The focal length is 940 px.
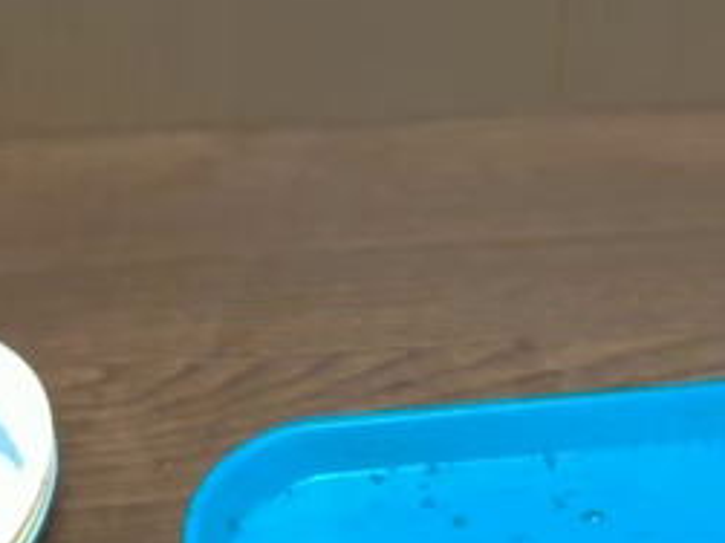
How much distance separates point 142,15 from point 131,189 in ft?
0.379

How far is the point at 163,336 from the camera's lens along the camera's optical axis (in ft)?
1.361

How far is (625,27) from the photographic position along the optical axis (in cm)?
59.6

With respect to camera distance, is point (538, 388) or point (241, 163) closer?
point (538, 388)

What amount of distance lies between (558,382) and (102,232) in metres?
0.253

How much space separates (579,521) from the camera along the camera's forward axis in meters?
0.313

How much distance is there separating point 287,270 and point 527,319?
0.119 metres

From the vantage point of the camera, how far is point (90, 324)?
0.425 metres

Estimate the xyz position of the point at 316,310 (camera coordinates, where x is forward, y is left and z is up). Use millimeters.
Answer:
(429, 21, -18)

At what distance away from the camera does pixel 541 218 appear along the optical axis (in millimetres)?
498

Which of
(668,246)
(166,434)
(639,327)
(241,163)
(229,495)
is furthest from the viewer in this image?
(241,163)

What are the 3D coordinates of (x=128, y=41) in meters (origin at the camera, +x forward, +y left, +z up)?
(0.581, 0.146, 0.143)

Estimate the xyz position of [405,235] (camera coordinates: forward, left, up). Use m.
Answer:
(0.487, -0.023, 0.019)

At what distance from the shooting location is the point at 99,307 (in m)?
0.436

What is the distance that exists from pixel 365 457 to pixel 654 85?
0.392 meters

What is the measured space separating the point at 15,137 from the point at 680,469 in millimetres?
463

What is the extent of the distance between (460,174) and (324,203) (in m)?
0.084

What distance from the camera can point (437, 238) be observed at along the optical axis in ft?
1.585

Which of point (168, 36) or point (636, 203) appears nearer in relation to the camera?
point (636, 203)

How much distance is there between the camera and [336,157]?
568 mm

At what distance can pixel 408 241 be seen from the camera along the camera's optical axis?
48.1cm

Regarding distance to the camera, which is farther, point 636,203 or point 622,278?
point 636,203

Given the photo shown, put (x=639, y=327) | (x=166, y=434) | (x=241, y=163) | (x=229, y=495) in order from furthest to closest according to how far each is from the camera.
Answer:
(x=241, y=163), (x=639, y=327), (x=166, y=434), (x=229, y=495)
